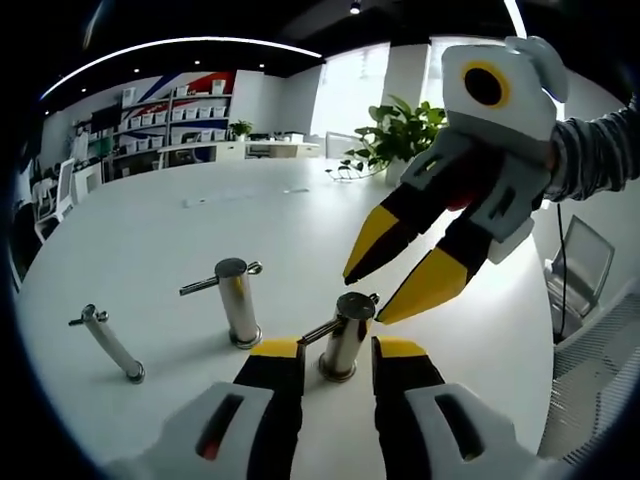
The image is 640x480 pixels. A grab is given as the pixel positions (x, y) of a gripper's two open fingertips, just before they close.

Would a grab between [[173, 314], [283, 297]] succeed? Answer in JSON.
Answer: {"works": true}

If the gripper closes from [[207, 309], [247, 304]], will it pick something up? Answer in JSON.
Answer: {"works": false, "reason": "too_narrow"}

